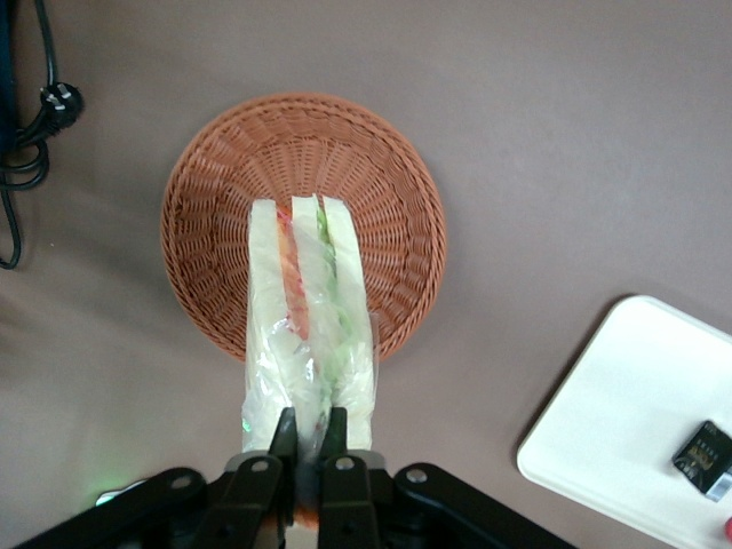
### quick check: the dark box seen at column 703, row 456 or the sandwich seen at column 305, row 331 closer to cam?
Closer: the sandwich

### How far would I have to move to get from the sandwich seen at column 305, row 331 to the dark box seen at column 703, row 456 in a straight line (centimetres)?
56.5 centimetres

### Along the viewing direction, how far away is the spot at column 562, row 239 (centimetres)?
Somewhere near 48.7 centimetres.

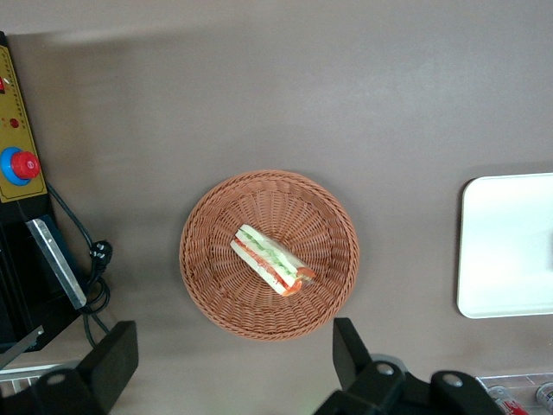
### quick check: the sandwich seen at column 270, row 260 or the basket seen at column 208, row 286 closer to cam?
Closer: the sandwich

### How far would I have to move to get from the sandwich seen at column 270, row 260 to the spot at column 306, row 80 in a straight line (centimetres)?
29.4 centimetres

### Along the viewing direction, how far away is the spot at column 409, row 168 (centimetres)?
Somewhere near 57.2 centimetres.

